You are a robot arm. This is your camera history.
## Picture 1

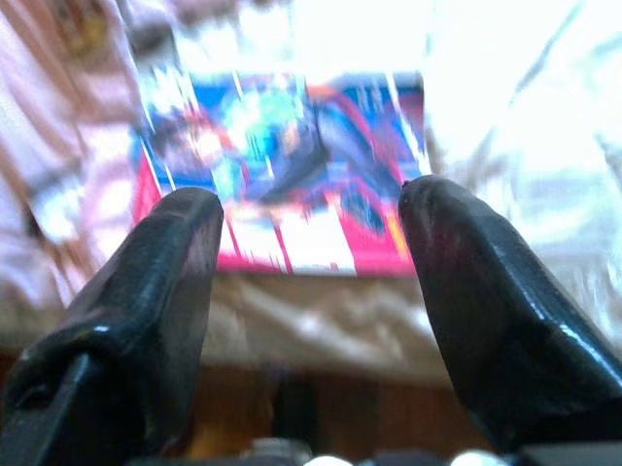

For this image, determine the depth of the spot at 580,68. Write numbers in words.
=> thirty-three centimetres
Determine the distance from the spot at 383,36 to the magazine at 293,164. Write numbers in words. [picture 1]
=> fifteen centimetres
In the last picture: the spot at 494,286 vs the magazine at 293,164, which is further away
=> the magazine at 293,164
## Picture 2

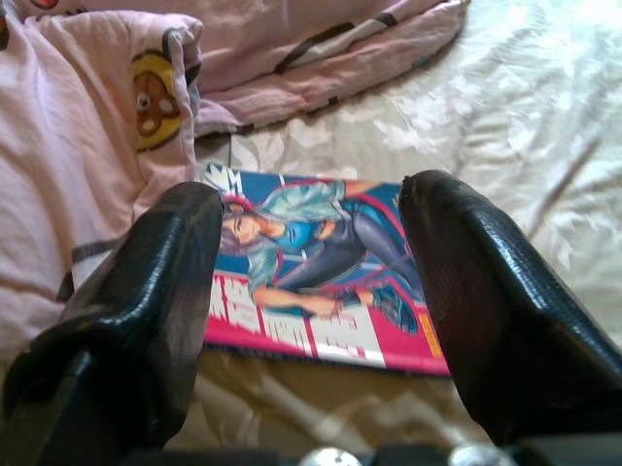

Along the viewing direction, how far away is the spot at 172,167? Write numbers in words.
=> thirty centimetres
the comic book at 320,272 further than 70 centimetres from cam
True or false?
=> false
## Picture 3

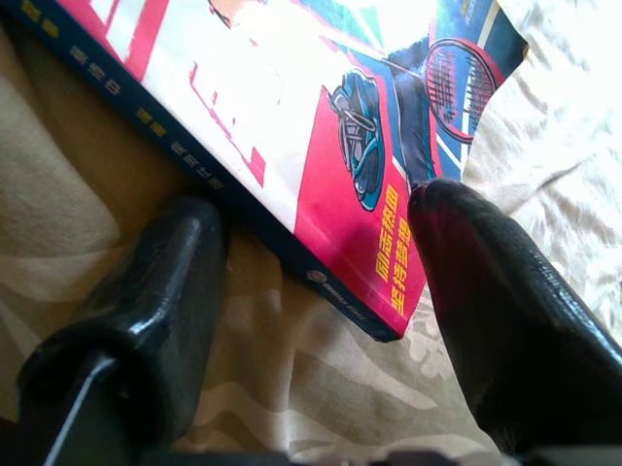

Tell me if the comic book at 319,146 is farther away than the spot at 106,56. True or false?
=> true
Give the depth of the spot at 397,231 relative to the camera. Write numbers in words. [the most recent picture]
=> twelve centimetres
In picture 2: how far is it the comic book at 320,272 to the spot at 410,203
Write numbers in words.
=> twenty centimetres
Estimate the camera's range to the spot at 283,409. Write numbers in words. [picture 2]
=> twenty-six centimetres
